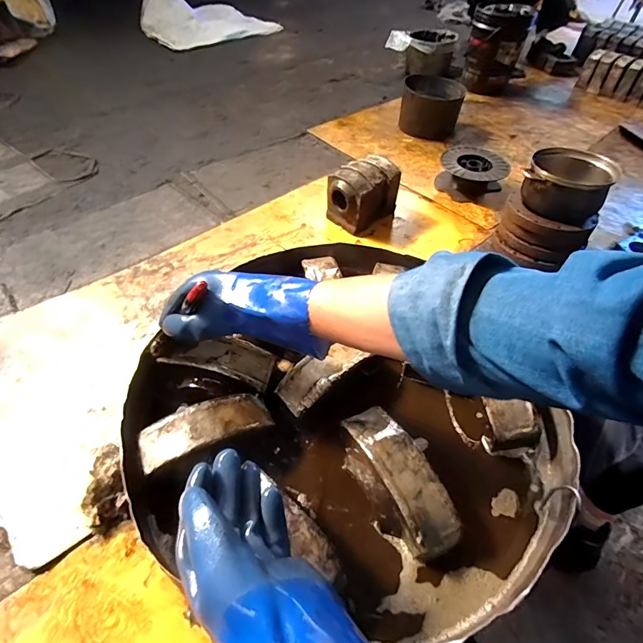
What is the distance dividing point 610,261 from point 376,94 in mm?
2170

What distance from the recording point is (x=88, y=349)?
1072 millimetres

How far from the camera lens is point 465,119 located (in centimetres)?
188.2

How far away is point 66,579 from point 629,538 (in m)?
1.088

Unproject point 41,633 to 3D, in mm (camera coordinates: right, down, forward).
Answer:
(-493, 550, 702)

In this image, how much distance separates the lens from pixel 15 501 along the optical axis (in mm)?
829

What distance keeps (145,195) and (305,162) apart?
63.8cm

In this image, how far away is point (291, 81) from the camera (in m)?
2.121

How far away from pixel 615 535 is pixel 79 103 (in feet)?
8.795

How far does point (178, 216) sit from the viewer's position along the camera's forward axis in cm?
143.5

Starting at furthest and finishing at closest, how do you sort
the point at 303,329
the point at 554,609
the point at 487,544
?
the point at 554,609, the point at 487,544, the point at 303,329

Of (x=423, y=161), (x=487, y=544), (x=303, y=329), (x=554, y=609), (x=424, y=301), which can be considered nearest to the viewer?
(x=424, y=301)

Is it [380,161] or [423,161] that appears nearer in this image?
[380,161]

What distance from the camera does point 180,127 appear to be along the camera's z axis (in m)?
1.826

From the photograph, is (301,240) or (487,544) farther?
(301,240)

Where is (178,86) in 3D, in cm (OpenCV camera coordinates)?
(-73.9, -121.5, 205.5)

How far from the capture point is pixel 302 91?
2.070m

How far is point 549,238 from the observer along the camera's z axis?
44.78 inches

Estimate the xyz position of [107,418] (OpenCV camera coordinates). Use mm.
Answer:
(-510, 231, 949)

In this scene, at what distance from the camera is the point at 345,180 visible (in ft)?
4.086

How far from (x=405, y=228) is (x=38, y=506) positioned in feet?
4.114

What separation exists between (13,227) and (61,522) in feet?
3.611

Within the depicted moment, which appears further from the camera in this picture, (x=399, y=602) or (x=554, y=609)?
(x=554, y=609)
